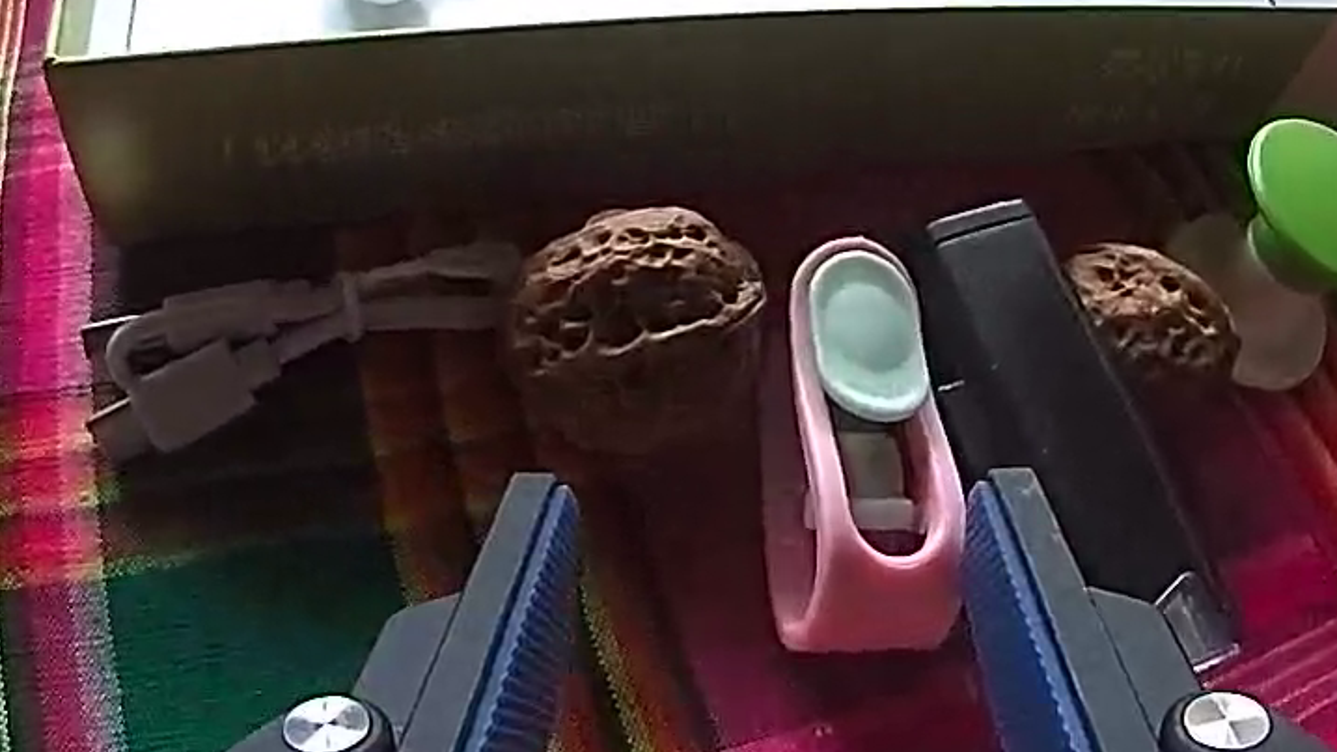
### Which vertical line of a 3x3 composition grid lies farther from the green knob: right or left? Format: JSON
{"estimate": "left"}

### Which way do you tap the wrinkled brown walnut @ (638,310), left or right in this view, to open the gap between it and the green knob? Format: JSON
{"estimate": "left"}

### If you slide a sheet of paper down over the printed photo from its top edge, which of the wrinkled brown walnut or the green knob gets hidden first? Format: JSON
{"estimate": "the green knob"}

